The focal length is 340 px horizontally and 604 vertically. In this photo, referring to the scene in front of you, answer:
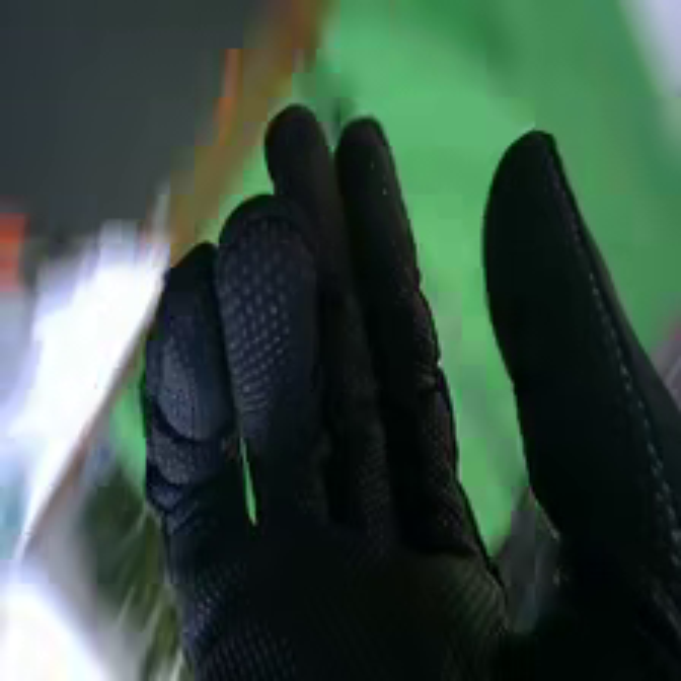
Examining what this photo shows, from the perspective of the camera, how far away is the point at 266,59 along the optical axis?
0.339m

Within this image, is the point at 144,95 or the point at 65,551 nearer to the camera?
the point at 144,95

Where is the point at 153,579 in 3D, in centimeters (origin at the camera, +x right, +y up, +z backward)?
(-143.2, -102.1, -256.6)

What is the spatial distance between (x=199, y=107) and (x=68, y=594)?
9.681 feet

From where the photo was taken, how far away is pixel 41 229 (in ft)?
0.678

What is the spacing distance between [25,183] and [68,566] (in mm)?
2992

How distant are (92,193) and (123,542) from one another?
290.8cm

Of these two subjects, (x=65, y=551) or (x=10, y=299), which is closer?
(x=10, y=299)

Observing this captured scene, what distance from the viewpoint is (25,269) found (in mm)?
214

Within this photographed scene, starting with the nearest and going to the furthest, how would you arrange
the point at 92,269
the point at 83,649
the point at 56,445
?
the point at 92,269 → the point at 56,445 → the point at 83,649

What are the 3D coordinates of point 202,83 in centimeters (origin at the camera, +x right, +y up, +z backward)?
(-11.2, 11.3, -26.9)

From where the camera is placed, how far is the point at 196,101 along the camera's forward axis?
27.6 cm

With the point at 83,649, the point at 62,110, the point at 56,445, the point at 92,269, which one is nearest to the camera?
the point at 62,110

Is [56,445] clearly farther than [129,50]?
Yes

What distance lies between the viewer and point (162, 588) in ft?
8.427

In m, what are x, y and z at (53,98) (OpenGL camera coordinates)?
(-0.146, 0.068, -0.172)

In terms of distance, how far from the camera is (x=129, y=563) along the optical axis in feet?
8.386

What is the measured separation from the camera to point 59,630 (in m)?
2.275

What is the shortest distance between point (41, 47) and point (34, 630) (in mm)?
2964

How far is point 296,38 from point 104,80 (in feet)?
0.754

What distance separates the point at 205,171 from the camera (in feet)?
1.167

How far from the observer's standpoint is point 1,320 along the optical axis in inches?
8.61

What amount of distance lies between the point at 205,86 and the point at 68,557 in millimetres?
2988
